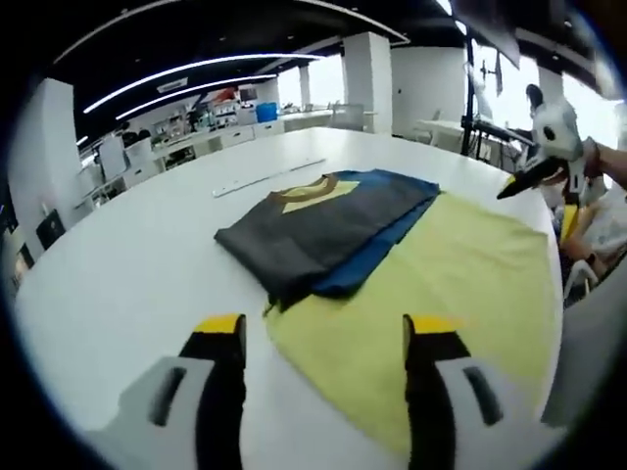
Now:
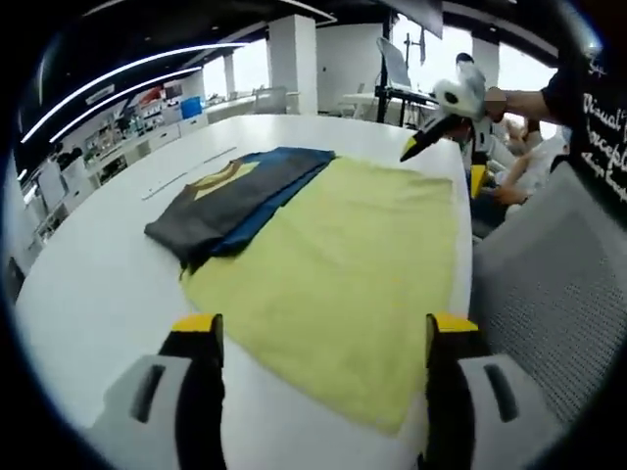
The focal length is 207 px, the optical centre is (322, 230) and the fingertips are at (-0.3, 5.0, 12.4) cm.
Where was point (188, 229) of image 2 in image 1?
[277, 251]
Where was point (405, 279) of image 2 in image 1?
[518, 345]
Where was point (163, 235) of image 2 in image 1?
[243, 251]
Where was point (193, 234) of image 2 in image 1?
[285, 259]
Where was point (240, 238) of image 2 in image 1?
[353, 279]
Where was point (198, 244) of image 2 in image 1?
[295, 276]
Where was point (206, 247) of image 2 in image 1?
[306, 282]
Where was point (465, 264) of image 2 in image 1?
[558, 332]
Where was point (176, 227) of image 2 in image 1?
[261, 244]
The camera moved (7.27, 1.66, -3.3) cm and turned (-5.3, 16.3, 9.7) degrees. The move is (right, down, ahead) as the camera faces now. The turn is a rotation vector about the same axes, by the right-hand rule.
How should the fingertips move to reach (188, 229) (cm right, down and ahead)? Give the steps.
In image 1: (277, 251)
Lens distortion: too large to triangulate
Depth ≈ 23.2 cm
Right of the camera ≈ -17.7 cm
Down from the camera ≈ -0.1 cm
From the fingertips = (right, down, depth) - fingertips = (-17.7, -0.1, 23.2) - (-0.3, 5.0, 12.4) = (-17.4, -5.1, 10.8) cm
Is that point where the fingertips would close? no
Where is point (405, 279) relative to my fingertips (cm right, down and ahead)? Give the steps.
In image 1: (518, 345)
Lens distortion: too large to triangulate
Depth ≈ 18.1 cm
Right of the camera ≈ 7.8 cm
Down from the camera ≈ 4.6 cm
From the fingertips = (right, down, depth) - fingertips = (7.8, 4.6, 18.1) - (-0.3, 5.0, 12.4) = (8.1, -0.4, 5.7) cm
Is that point where the fingertips would close? no
